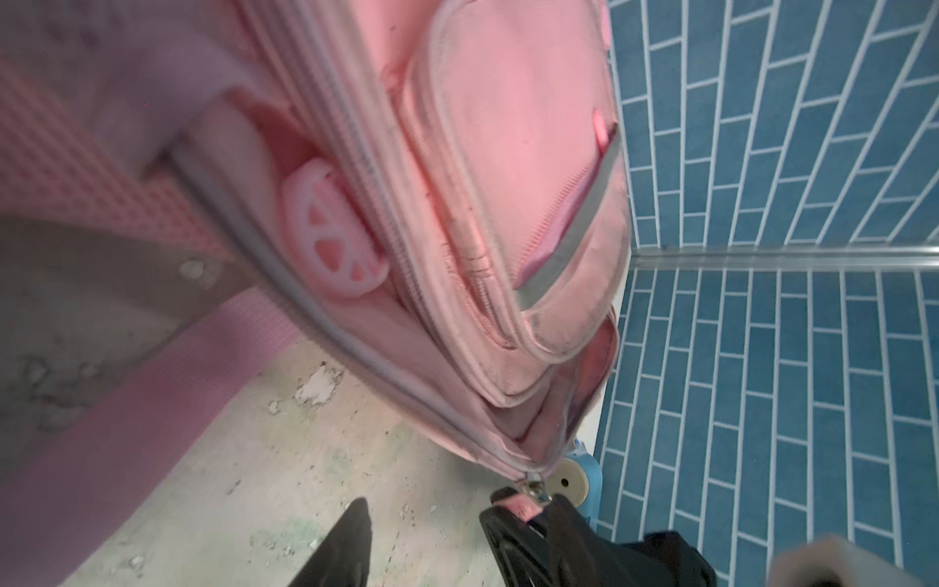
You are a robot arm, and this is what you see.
Q1. Tell me whether the bag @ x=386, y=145 is left or right of the end effector.
[A] left
[B] right
A1. A

Q2. Tell me how much farther the gripper must advance to line up with the bag.
[A] 2.1 cm
[B] 3.6 cm
A2. B

